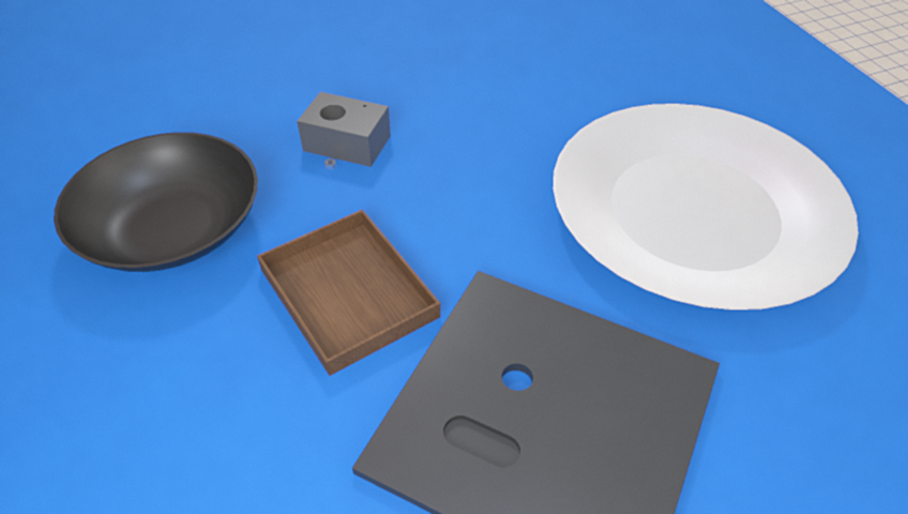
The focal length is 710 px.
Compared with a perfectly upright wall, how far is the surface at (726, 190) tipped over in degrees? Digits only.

90

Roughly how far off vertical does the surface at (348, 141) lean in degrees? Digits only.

0

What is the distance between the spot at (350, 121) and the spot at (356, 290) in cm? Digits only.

17.7

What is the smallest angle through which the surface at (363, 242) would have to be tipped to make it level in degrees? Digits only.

0

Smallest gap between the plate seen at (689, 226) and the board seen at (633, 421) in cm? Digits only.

3.3

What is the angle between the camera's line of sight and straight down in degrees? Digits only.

42

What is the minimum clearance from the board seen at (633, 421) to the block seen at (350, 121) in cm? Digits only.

16.6

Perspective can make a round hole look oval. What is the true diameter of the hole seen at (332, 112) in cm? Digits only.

2.4

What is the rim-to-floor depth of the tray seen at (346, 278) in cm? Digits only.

1.6

